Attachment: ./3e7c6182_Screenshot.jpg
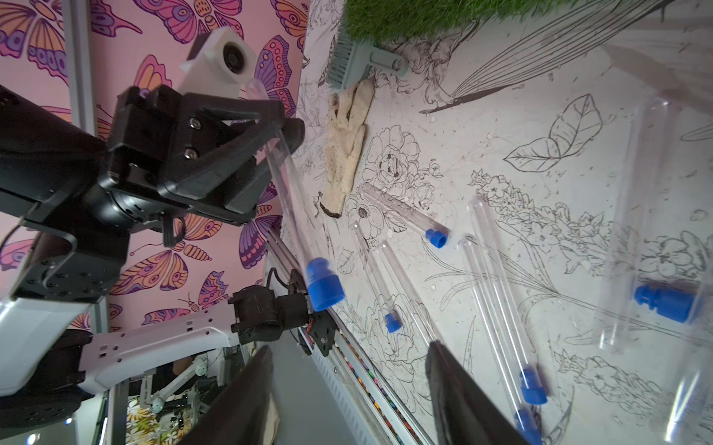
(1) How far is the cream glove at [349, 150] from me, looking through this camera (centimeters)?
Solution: 39.9 cm
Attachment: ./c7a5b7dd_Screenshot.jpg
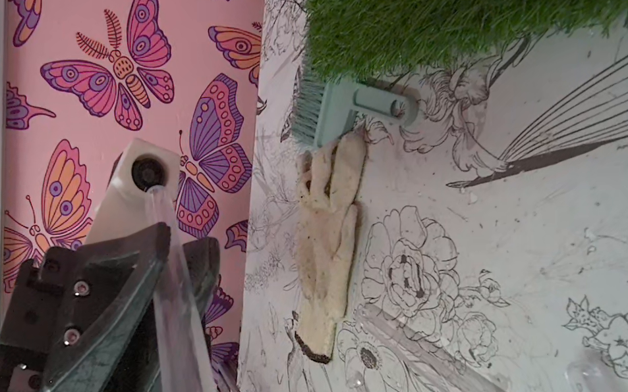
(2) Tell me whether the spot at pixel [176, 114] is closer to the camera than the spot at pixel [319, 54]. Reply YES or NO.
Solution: NO
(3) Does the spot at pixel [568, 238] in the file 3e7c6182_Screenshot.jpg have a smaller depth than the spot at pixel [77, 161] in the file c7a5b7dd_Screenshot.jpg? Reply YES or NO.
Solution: YES
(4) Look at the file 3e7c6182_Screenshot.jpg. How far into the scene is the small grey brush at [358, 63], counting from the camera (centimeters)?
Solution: 38.8 cm
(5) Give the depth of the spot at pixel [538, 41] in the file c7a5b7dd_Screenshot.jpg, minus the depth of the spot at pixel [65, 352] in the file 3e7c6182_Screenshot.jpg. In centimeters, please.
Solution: -4.3 cm
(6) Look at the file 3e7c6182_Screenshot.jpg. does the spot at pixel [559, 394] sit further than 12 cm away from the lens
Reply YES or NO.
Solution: YES
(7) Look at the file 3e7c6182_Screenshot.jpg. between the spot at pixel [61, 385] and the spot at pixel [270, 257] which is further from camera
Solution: the spot at pixel [270, 257]
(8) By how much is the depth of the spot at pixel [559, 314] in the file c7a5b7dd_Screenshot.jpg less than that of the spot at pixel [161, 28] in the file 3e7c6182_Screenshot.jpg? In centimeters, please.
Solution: 24.0 cm
